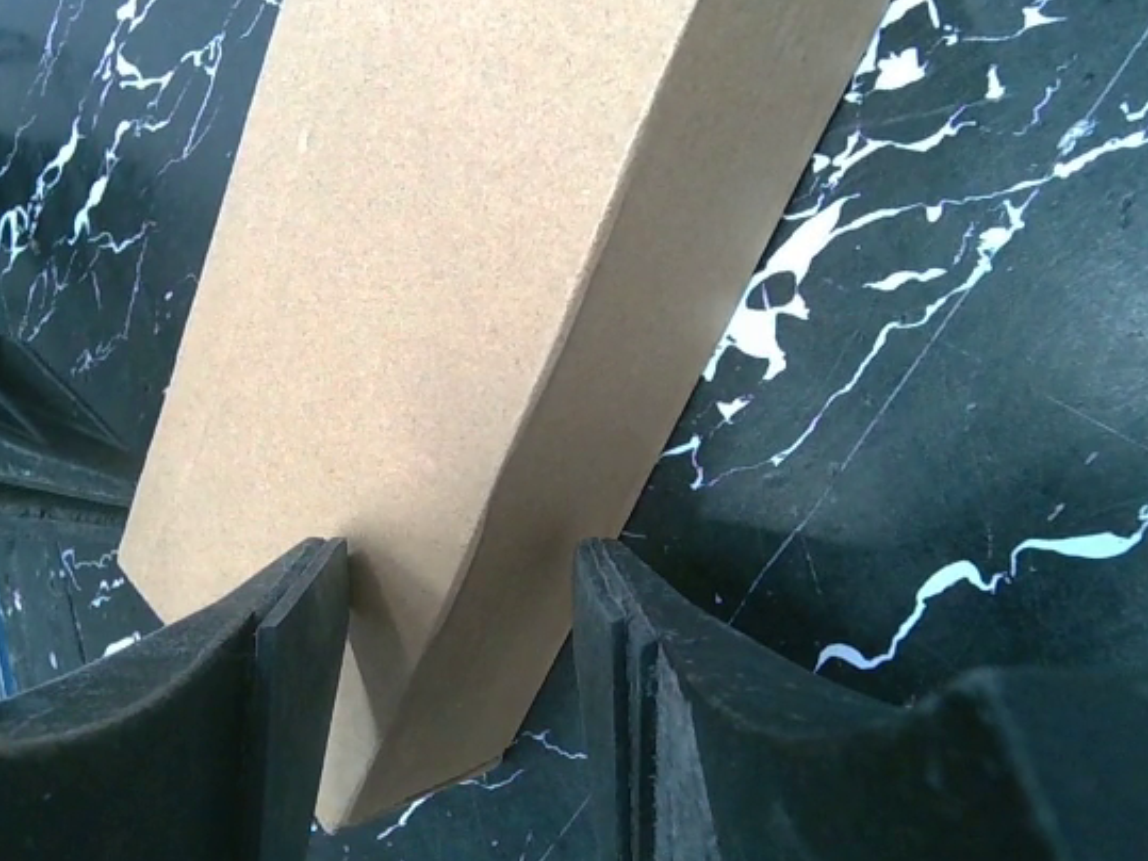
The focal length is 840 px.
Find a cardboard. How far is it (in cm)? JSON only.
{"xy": [525, 154], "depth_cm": 12.7}
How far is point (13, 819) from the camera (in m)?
0.051
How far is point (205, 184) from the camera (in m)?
0.271
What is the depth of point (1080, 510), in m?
0.124
